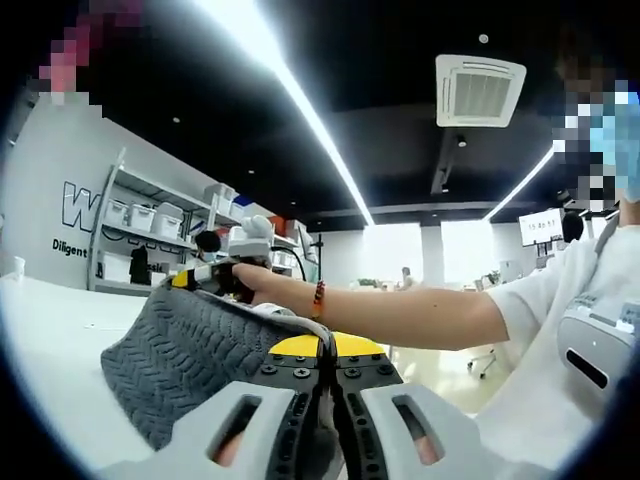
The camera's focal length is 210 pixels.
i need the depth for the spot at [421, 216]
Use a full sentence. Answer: The distance between the lens and the spot at [421, 216] is 515.1 centimetres.
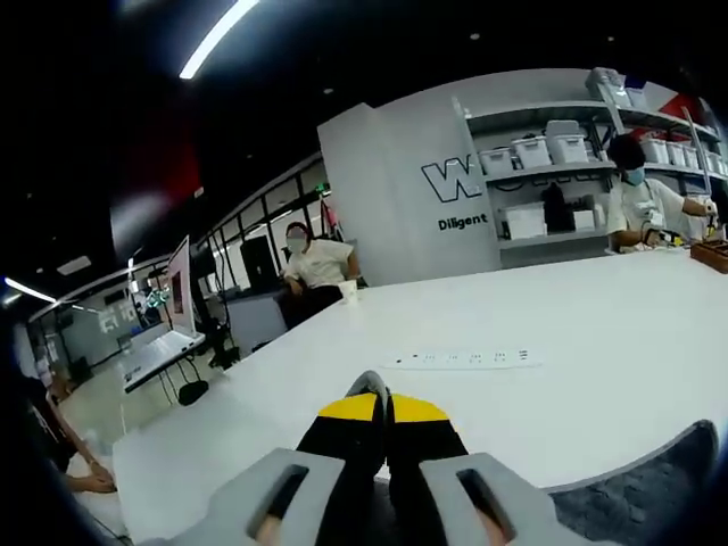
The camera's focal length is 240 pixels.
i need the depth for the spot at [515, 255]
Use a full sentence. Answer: The distance between the lens and the spot at [515, 255] is 208.3 centimetres.
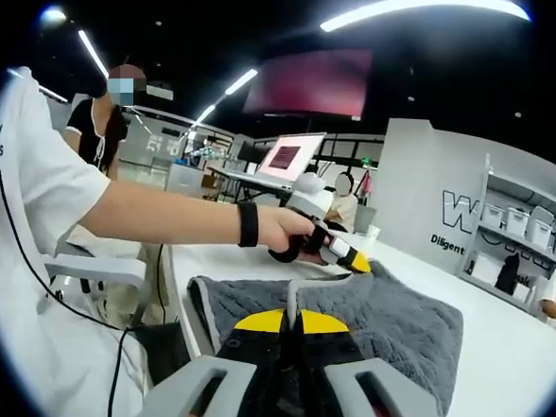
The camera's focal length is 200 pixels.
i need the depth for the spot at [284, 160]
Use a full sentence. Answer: The distance between the lens and the spot at [284, 160] is 81.5 centimetres.
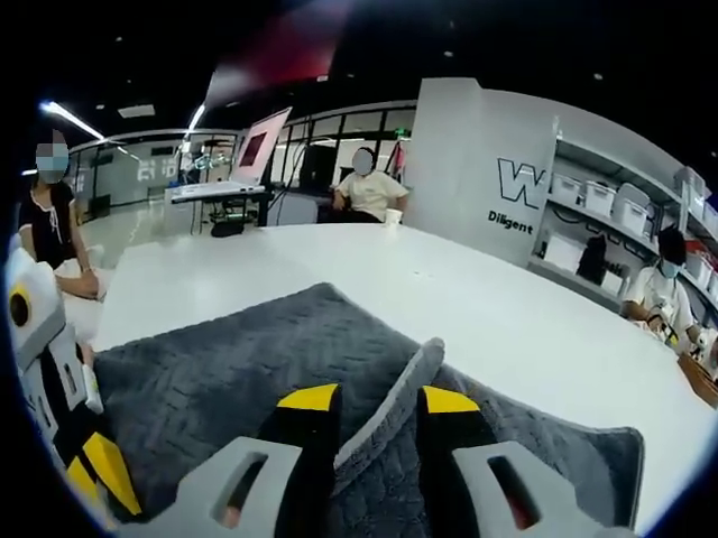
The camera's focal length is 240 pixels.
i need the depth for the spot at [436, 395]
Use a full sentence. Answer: The distance between the lens and the spot at [436, 395] is 9.2 centimetres.
